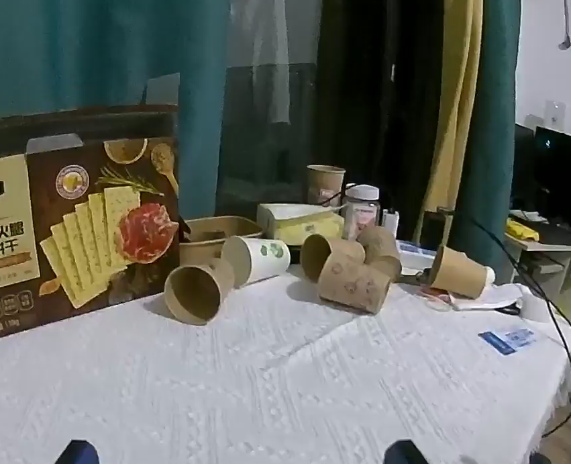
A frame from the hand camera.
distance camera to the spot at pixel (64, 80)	20 in
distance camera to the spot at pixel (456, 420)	13 in
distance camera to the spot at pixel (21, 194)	15 in
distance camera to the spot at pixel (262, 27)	58 in
